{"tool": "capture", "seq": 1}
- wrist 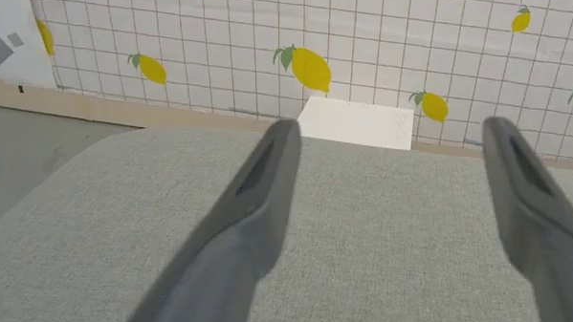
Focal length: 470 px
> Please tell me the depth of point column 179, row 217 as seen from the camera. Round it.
0.38 m.
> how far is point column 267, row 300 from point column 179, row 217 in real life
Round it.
0.11 m.
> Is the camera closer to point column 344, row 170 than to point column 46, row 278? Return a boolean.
False
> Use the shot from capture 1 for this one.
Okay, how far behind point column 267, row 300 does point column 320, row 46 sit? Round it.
0.61 m.
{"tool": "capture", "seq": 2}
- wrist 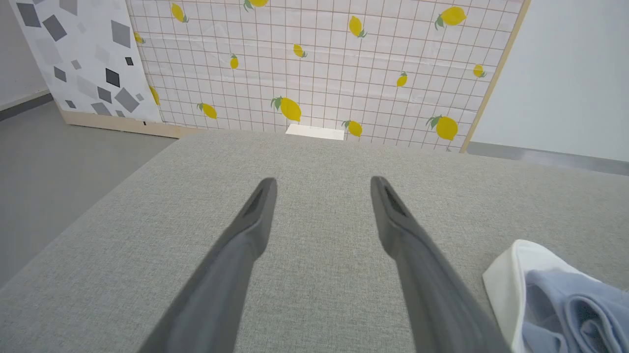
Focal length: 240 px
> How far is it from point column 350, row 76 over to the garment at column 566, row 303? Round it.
0.80 m.
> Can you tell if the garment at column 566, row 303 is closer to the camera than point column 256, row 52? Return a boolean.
True
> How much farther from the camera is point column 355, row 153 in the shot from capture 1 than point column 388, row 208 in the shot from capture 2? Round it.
0.33 m.
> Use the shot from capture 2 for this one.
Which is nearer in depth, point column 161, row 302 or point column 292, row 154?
Point column 161, row 302.
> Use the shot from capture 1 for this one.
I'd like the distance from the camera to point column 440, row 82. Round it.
0.89 m.
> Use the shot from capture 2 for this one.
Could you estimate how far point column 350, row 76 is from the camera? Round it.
0.84 m.
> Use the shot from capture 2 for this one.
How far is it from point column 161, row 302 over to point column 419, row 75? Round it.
0.89 m.
